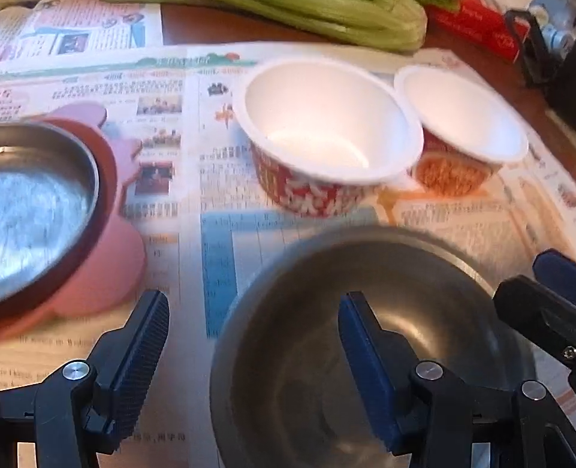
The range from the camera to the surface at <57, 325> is 15.4 cm.
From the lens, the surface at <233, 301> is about 17.9 cm away.
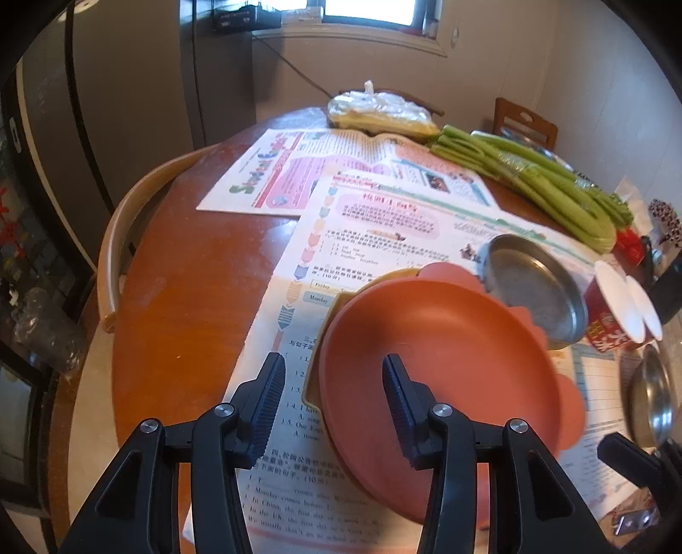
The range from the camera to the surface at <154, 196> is 37.5 cm.
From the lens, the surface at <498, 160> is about 34.1 cm away.
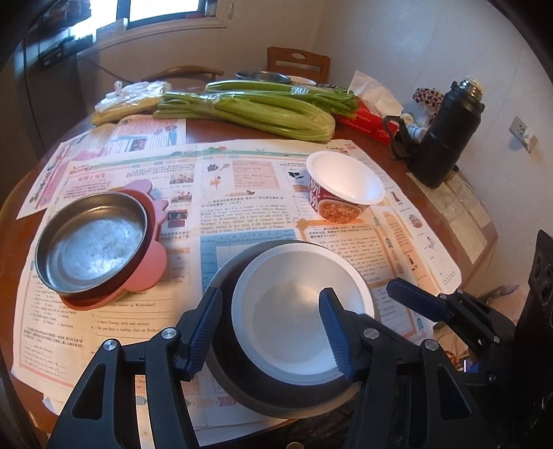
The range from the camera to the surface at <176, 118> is 38.6 cm.
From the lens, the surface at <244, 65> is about 102.9 cm away.
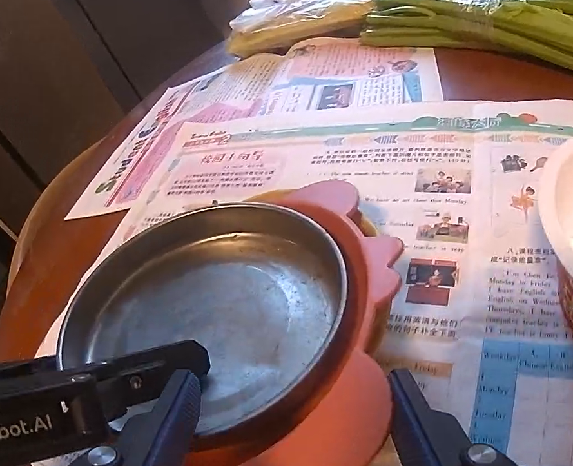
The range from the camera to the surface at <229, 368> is 15.1 cm.
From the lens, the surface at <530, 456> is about 11.0 cm away.
